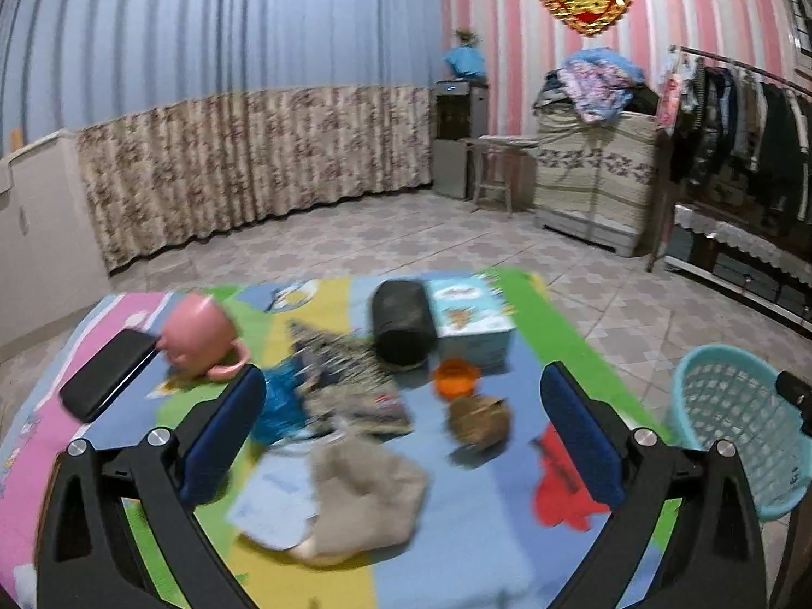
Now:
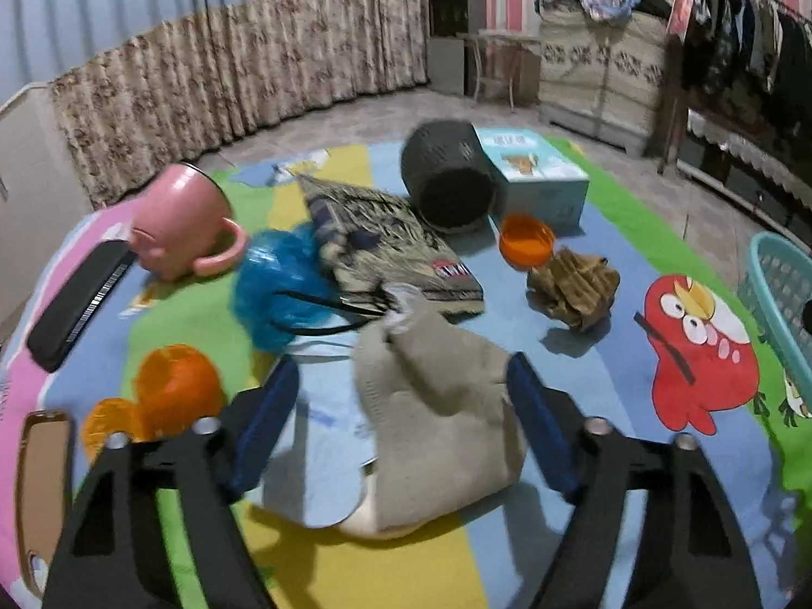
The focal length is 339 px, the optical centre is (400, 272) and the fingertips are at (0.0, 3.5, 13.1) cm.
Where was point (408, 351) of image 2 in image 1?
[336, 457]
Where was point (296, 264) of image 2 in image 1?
[282, 394]
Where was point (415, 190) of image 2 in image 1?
[375, 335]
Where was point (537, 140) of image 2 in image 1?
[483, 290]
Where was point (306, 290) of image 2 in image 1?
[285, 412]
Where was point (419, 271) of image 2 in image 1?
[364, 402]
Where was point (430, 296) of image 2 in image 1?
[369, 419]
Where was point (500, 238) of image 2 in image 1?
[435, 376]
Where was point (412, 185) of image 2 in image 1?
[371, 335]
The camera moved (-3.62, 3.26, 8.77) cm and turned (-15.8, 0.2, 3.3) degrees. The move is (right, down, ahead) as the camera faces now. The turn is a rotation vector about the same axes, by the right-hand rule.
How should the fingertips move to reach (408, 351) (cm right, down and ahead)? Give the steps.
Same point in image 1: (336, 457)
Lens distortion: too large to triangulate
Estimated depth ≈ 11.7 cm
Right of the camera = (x − centre x) × depth ÷ focal length = (408 − 400) × 11.7 ÷ 339 = 0.3 cm
Down from the camera = (y − centre y) × depth ÷ focal length = (351 − 272) × 11.7 ÷ 339 = 2.7 cm
Offset = (right, down, depth) − fingertips = (0.3, 2.7, 11.7) − (0.0, 3.5, 13.1) = (0.3, -0.8, -1.4) cm
Would closing now pinch that exact spot? maybe
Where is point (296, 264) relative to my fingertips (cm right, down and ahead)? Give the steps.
Same point in image 1: (282, 394)
Lens distortion: too large to triangulate
Estimated depth ≈ 14.5 cm
Right of the camera ≈ -4.6 cm
Down from the camera ≈ -0.4 cm
Offset = (right, down, depth) − fingertips = (-4.6, -0.4, 14.5) − (0.0, 3.5, 13.1) = (-4.6, -3.9, 1.4) cm
Would closing now pinch that exact spot? no
